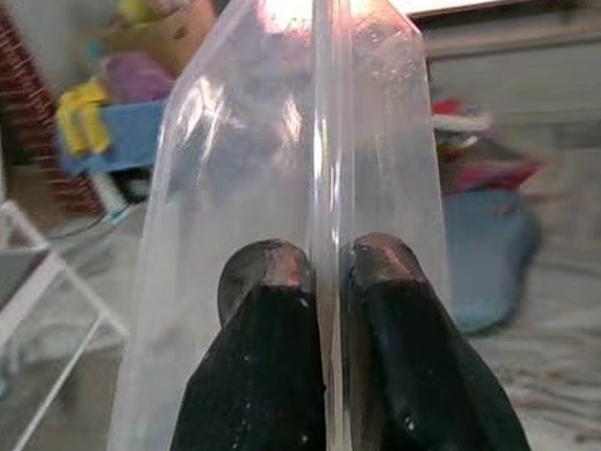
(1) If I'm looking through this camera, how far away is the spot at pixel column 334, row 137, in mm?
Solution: 106 millimeters
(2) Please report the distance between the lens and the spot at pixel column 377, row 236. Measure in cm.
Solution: 9.2 centimeters
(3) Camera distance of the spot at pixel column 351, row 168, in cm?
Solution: 10.4 centimeters
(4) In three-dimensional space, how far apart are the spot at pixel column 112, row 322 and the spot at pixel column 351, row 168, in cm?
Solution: 116.3 centimeters
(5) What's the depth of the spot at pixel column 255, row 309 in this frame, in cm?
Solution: 6.9 centimeters
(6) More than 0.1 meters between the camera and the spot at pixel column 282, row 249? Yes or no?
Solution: No
